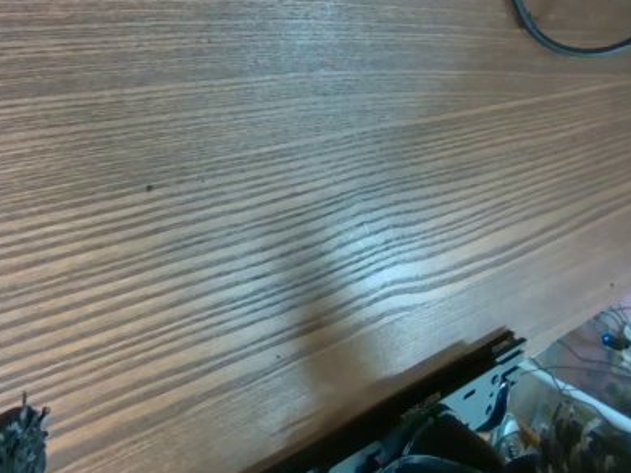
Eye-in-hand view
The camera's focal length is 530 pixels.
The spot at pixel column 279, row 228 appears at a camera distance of 29.6 cm.
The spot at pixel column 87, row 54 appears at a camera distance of 20.6 cm.
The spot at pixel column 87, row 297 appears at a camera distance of 24.1 cm.
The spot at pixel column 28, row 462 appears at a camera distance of 8.8 cm.
